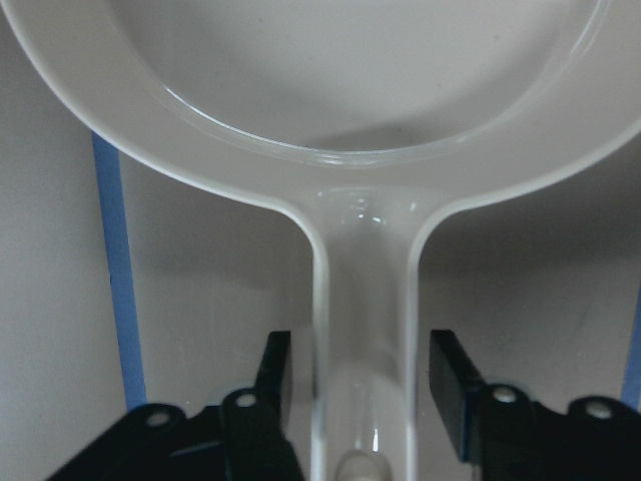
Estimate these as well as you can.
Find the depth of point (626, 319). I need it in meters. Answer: About 0.218 m
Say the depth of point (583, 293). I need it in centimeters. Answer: About 21.4 cm
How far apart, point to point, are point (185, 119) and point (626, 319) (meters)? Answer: About 0.214 m
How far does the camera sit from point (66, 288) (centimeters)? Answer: About 20.5 cm
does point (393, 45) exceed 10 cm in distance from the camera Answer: Yes
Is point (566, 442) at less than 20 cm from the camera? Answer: Yes
